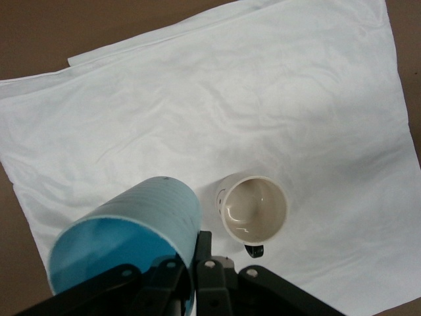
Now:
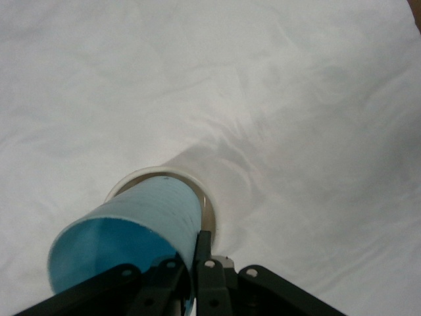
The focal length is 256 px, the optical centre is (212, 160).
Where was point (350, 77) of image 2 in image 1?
[365, 146]
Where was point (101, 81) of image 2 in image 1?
[220, 109]
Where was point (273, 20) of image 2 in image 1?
[330, 101]
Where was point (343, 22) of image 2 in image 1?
[368, 113]
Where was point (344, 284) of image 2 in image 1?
[330, 274]
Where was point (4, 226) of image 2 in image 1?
[129, 186]
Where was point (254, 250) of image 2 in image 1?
[282, 239]
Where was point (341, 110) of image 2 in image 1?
[355, 165]
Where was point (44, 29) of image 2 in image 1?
[195, 69]
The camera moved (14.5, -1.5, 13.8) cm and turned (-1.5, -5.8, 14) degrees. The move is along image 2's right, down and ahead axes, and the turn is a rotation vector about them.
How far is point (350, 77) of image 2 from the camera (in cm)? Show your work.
Match in image 1: (365, 146)
Lens distortion: small
Without the rotation = (365, 146) rotated by (1.5, 5.8, -14) degrees = (393, 96)
Parallax in x = 393 − 350 = 43 px
Pixels from centre = 393 − 212 = 181 px
Depth = (focal length × move right − pixels from centre × move ahead) ÷ parallax = (256 × 14.5 − 181 × 13.8) ÷ 43 = (3712 − 2497.8) ÷ 43 = 1214.2 ÷ 43 = 28.2 cm
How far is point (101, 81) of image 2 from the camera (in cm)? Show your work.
Match in image 1: (220, 109)
Lens distortion: small
Without the rotation = (220, 109) rotated by (1.5, 5.8, -14) degrees = (232, 98)
Parallax in x = 232 − 101 = 131 px
Pixels from centre = 232 − 212 = 20 px
Depth = (focal length × move right − pixels from centre × move ahead) ÷ parallax = (256 × 14.5 − 20 × 13.8) ÷ 131 = (3712 − 276) ÷ 131 = 3436 ÷ 131 = 26.2 cm
